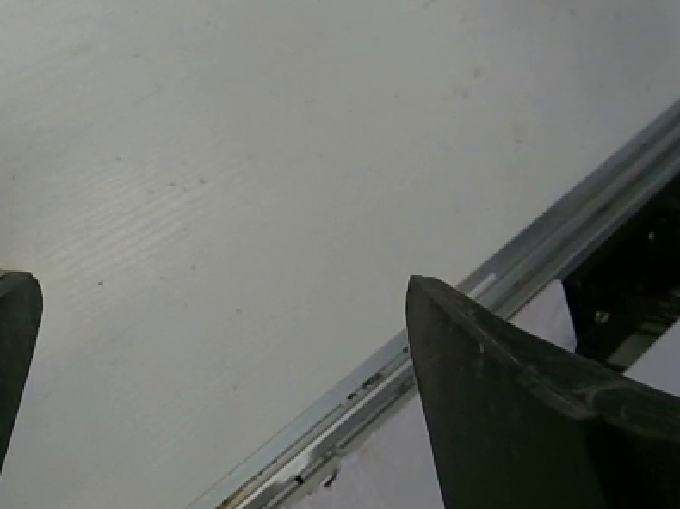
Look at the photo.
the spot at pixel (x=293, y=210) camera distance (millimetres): 339
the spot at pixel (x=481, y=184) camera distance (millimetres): 422
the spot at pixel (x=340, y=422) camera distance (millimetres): 377
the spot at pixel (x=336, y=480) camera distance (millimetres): 373
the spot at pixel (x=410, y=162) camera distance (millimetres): 384
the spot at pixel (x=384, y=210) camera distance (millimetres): 376
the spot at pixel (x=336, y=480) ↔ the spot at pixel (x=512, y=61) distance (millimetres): 269
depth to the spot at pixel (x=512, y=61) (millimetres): 426
